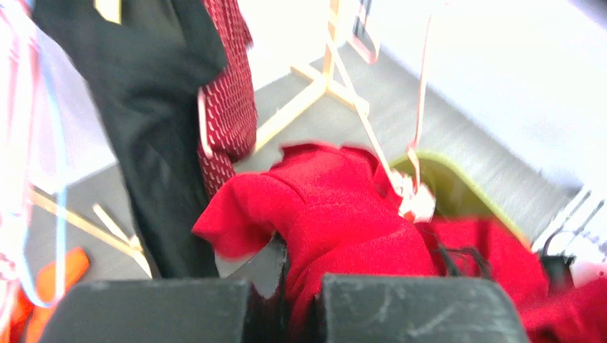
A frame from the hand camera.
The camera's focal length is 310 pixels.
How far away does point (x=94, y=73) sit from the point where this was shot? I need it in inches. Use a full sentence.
The camera is separated from point (x=94, y=73) by 10.0in.
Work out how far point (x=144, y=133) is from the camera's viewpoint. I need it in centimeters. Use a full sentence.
The range from the camera to point (x=144, y=133) is 27.0cm.
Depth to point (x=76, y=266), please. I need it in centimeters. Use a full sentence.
In this image, the depth of point (x=76, y=266) is roughly 57.6cm.
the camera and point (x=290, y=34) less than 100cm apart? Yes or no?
Yes.
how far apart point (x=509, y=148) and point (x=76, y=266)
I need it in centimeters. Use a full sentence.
The distance separating point (x=509, y=148) and point (x=76, y=266) is roughly 98.5cm.
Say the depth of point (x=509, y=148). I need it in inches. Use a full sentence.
The estimated depth of point (x=509, y=148) from the camera is 30.0in.
